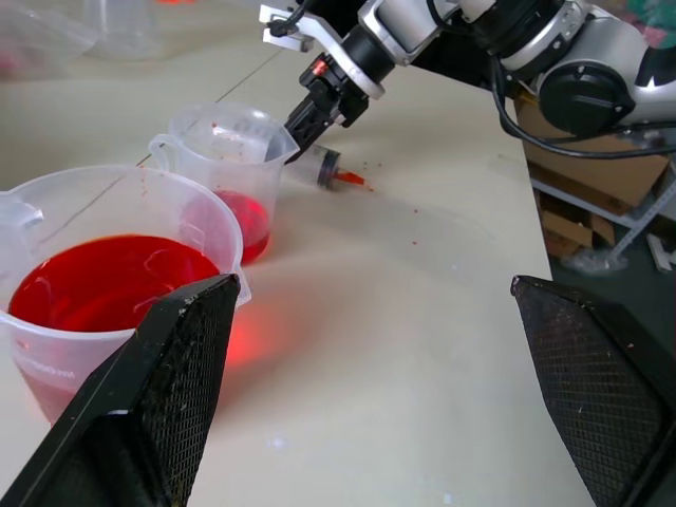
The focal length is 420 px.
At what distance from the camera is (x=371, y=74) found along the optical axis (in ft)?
1.112

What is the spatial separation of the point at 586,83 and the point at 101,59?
49.4 cm

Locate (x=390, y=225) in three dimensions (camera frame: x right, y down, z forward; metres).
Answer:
(0.050, -0.030, 0.384)

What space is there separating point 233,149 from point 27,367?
203 millimetres

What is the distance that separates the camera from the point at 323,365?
0.860ft

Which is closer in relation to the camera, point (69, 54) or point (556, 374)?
point (556, 374)

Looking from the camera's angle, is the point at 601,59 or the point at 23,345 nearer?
the point at 23,345

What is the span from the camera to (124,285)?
216mm

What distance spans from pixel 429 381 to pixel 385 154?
284mm

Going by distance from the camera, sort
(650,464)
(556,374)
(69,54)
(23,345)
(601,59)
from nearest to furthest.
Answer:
1. (650,464)
2. (556,374)
3. (23,345)
4. (601,59)
5. (69,54)

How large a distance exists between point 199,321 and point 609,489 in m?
0.075

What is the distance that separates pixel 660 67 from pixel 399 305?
0.246 meters

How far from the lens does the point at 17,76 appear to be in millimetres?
408

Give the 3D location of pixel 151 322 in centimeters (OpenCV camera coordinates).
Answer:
(-3.1, 1.1, 7.0)

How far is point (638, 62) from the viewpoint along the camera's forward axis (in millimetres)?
290

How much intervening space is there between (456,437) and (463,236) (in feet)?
0.679

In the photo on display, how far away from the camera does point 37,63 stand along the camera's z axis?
42.6 cm

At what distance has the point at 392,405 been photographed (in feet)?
0.833

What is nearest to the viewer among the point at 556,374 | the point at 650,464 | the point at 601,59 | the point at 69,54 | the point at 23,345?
the point at 650,464

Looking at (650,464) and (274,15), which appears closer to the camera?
(650,464)

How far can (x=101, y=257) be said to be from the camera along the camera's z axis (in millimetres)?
205

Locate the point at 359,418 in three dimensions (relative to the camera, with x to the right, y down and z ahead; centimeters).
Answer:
(1.4, 9.4, 24.3)

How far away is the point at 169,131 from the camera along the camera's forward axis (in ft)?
0.900
